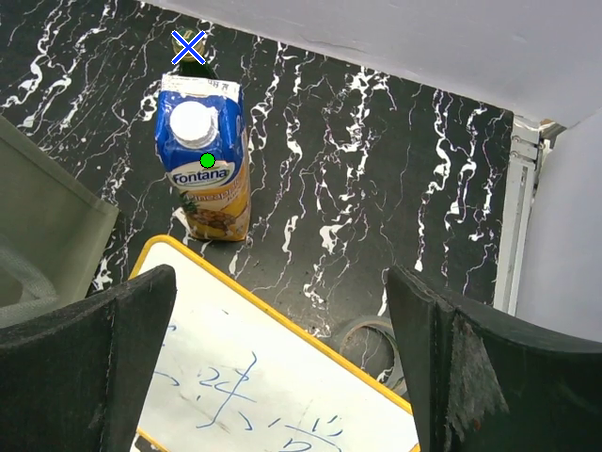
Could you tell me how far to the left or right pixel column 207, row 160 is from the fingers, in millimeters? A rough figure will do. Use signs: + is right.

-61

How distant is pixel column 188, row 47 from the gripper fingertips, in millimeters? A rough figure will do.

286

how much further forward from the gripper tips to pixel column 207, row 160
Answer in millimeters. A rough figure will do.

138

